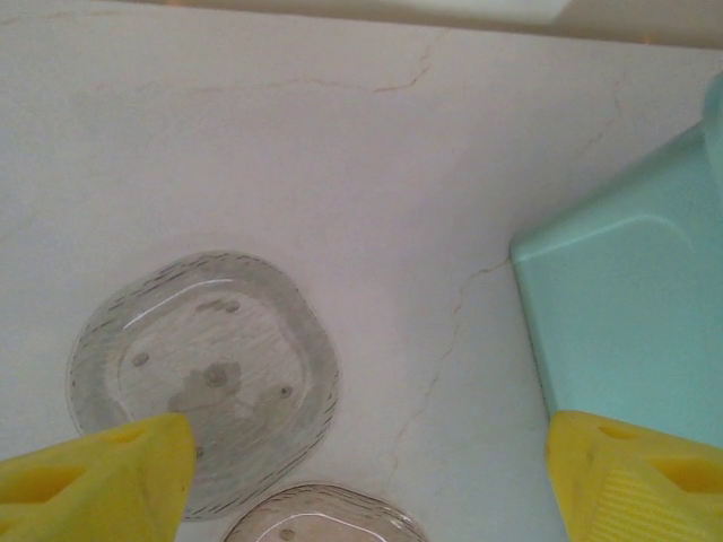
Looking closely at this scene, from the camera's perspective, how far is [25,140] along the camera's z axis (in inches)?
10.87

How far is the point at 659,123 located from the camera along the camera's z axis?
46.6 centimetres

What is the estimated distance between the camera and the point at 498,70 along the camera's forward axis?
1.352 ft

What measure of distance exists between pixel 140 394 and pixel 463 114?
12.96 inches

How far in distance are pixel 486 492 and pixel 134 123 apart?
355 mm

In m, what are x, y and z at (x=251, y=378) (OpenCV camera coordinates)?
(-0.071, 0.070, 0.284)

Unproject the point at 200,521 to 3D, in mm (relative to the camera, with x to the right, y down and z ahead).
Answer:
(-94, 147, 257)

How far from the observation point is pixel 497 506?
314 mm

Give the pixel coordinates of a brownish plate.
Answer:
(323,514)

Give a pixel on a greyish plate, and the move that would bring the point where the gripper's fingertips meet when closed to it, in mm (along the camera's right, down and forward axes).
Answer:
[205,361], offset (-100, 23, 185)

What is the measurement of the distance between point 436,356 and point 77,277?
243 millimetres

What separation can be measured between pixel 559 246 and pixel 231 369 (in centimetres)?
23.7

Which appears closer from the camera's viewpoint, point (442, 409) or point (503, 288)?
point (442, 409)

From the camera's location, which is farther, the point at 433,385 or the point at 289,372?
the point at 433,385

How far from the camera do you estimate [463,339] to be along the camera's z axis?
33.7 cm

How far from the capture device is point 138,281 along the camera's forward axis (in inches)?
10.91

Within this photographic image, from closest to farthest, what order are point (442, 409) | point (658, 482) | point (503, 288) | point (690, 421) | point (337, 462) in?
point (658, 482), point (690, 421), point (337, 462), point (442, 409), point (503, 288)

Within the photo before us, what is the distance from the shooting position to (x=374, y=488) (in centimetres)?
29.1

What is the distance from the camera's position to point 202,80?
321mm
